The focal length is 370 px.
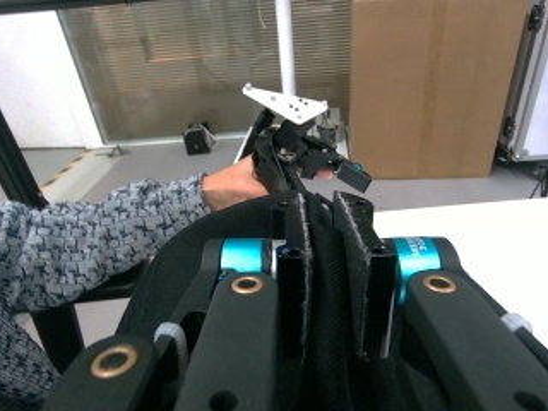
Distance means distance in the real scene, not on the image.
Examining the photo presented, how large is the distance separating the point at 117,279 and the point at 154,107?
2.396 meters

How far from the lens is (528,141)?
5.834 feet

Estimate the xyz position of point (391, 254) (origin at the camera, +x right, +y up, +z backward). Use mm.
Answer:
(25, -10, -79)

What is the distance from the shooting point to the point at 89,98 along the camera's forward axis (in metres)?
2.703

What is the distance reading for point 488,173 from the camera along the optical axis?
6.291 feet

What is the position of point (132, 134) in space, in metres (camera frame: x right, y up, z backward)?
(-1.062, 0.535, -2.815)

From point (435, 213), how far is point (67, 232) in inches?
22.15

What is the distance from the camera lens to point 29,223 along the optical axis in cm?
47.4

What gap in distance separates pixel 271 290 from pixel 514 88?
6.916 ft

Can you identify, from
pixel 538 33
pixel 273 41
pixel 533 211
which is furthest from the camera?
pixel 273 41

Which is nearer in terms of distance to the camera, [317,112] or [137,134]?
[317,112]

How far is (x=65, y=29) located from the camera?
2.467 meters

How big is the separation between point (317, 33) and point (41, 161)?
2199 millimetres

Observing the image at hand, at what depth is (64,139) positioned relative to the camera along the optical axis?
9.505 ft

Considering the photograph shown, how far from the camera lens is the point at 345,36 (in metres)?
2.264

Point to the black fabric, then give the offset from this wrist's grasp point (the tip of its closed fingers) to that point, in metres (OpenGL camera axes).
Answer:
(329, 283), offset (0.002, -0.012, 0.022)

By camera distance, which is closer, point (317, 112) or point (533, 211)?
point (317, 112)

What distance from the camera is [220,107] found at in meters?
2.640
